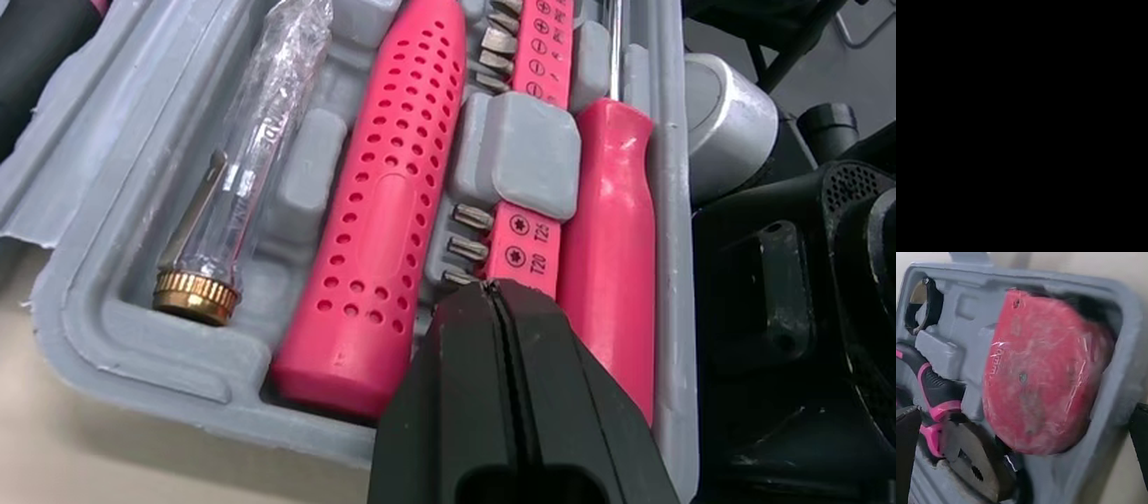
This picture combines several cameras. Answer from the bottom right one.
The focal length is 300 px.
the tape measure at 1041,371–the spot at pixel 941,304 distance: 11 centimetres
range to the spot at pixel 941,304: 18 centimetres
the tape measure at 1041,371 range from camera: 10 centimetres
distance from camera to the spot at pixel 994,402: 12 centimetres
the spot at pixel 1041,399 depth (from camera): 10 centimetres
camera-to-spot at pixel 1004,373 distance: 11 centimetres
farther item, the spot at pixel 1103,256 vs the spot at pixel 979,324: the spot at pixel 979,324
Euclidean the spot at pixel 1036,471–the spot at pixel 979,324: 8 centimetres
